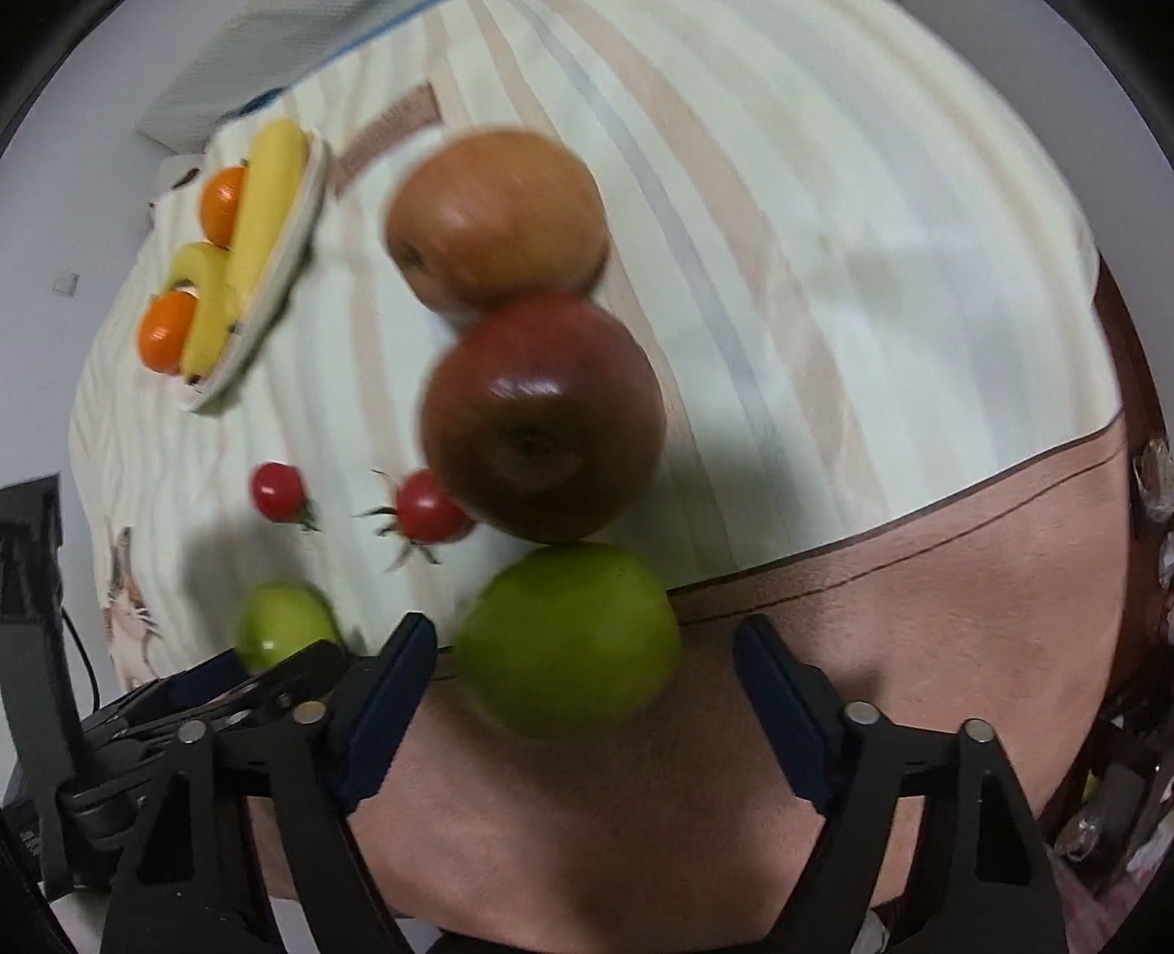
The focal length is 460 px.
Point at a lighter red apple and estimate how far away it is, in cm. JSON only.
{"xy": [500, 217], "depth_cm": 10.1}
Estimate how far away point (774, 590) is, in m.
0.118
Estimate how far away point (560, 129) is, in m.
0.121
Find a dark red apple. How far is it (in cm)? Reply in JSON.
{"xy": [544, 419], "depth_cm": 9.8}
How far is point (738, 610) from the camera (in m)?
0.122
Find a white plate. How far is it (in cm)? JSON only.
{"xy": [294, 243], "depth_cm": 16.7}
